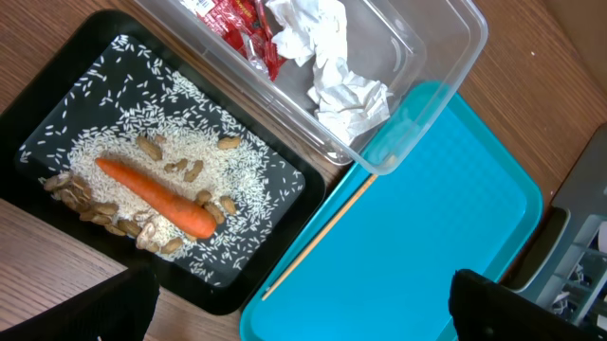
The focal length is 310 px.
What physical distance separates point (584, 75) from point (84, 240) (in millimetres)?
708

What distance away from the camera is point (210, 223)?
0.320m

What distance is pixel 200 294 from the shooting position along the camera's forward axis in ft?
1.111

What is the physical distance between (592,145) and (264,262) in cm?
55.3

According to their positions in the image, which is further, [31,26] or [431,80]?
[431,80]

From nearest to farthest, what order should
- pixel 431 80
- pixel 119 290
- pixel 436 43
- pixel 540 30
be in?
pixel 119 290, pixel 436 43, pixel 431 80, pixel 540 30

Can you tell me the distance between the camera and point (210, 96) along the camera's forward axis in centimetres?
32.4

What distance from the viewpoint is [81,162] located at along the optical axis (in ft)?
0.970

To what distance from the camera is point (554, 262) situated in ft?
1.459

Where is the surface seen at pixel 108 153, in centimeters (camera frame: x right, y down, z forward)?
(-19.4, -1.7, 30.2)

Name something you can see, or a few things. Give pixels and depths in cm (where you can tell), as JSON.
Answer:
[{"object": "carrot", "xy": [156, 197], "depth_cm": 30.0}, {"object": "black tray", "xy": [57, 95], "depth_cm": 28.2}, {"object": "red wrapper", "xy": [237, 23], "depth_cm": 30.4}, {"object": "clear tub", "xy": [446, 38]}]

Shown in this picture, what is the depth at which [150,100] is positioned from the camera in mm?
308

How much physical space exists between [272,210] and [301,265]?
3.16 inches

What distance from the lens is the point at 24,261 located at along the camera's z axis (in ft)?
0.976

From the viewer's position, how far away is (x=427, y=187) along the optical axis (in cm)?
41.8

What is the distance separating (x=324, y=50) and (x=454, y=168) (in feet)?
0.815

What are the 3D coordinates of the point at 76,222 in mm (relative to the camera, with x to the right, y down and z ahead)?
(-217, 48, 290)

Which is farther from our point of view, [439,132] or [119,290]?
[439,132]
